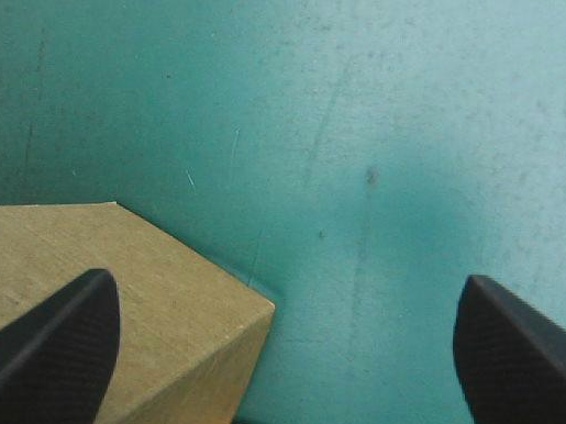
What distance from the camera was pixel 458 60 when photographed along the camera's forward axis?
25.0 cm

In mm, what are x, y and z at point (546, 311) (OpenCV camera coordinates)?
(119, 45, 253)

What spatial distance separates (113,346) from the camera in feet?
0.40

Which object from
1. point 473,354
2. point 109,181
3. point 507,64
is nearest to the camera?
point 473,354

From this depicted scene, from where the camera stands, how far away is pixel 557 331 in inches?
3.80

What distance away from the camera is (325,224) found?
27.3cm

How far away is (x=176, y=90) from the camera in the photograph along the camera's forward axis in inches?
11.27

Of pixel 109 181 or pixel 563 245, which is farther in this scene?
pixel 109 181

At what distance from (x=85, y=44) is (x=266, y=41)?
0.10m

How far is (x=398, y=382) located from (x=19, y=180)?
23.5 centimetres

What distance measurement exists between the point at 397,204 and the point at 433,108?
4.9cm

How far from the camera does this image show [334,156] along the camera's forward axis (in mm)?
269

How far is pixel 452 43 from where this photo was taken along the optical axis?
9.85 inches

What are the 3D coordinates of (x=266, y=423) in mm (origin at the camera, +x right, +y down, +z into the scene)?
(-8, 108, 291)

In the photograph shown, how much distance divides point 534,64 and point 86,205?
8.83 inches

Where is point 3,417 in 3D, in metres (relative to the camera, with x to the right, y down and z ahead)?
(-0.038, 0.028, 0.078)

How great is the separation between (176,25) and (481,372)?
9.30 inches

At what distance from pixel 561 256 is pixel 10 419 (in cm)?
23.5

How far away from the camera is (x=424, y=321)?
0.27 meters

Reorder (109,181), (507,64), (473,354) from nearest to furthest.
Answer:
(473,354), (507,64), (109,181)

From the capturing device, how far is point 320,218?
0.898 ft

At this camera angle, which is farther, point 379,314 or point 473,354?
point 379,314

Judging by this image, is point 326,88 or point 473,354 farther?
point 326,88
